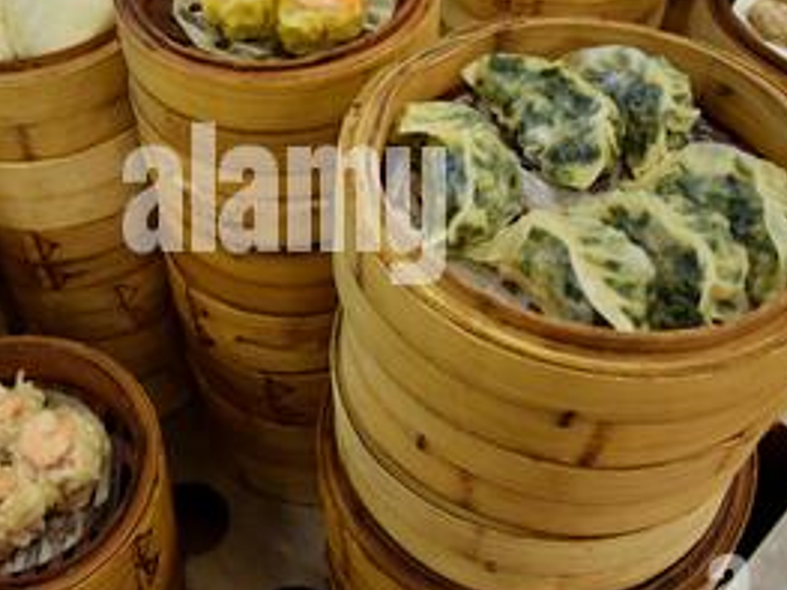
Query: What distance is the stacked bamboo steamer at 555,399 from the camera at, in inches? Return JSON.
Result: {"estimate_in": 22.8}
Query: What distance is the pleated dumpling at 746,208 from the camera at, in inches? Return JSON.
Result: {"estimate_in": 24.5}
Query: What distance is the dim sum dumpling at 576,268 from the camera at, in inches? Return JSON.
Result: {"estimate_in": 23.8}
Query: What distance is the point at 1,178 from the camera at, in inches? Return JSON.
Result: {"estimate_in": 33.4}
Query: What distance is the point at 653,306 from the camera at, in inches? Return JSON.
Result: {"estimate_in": 23.9}
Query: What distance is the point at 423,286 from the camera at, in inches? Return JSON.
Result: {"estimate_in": 23.4}
